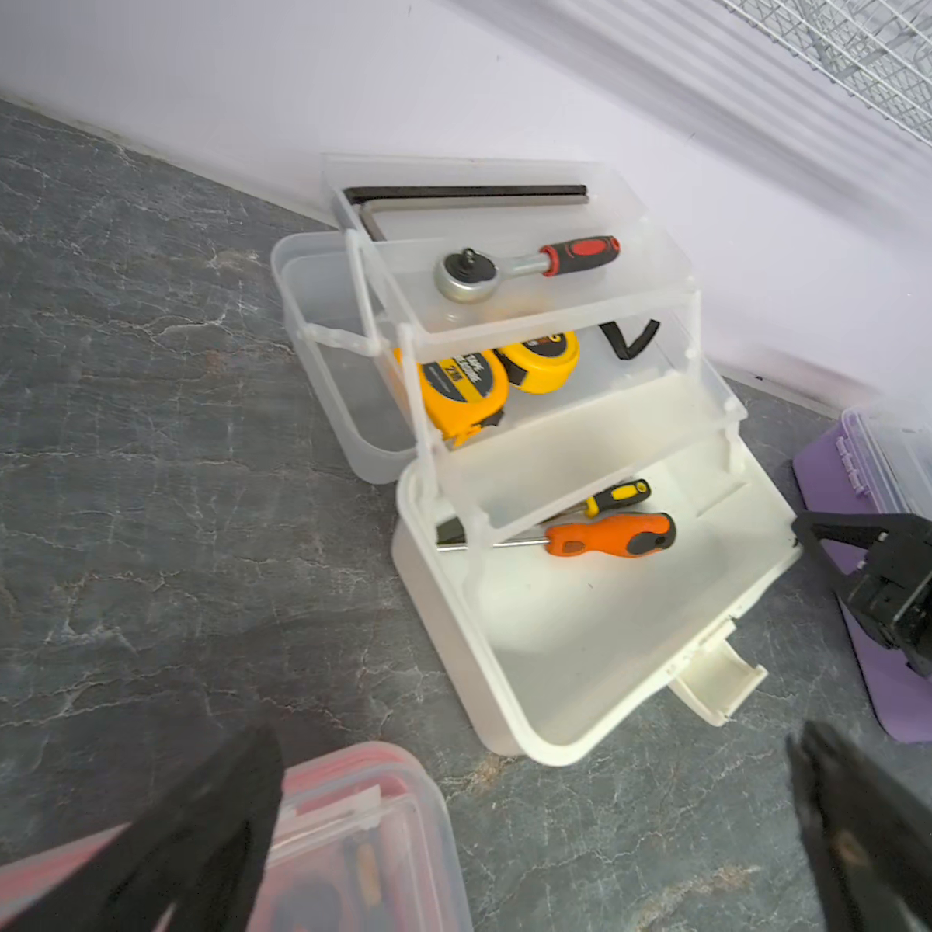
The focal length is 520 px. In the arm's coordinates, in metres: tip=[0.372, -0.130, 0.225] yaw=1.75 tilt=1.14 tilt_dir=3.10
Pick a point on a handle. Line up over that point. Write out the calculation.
Handle: pixel (577, 254)
Going straight down, the gripper lands at: (338, 818)
Offset right in the picture ≈ 0.064 m
Offset up in the picture ≈ 0.261 m
Picture right, in the arm's axes = (cos(yaw), sin(yaw)) = (cos(1.75), sin(1.75)) = (-0.178, 0.984)
Picture up, in the arm's axes = (-sin(yaw), cos(yaw)) = (-0.984, -0.178)
Move = offset right · picture right + offset up · picture up = 0.064 · (-0.178, 0.984) + 0.261 · (-0.984, -0.178) = (-0.268, 0.017) m
New position = tip + move = (0.372, -0.130) + (-0.268, 0.017) = (0.104, -0.113) m
Length of the move = √((-0.268)² + 0.017²) = 0.269 m
Lined up already (within 0.02 m)? 0.269 ≥ 0.02, so no
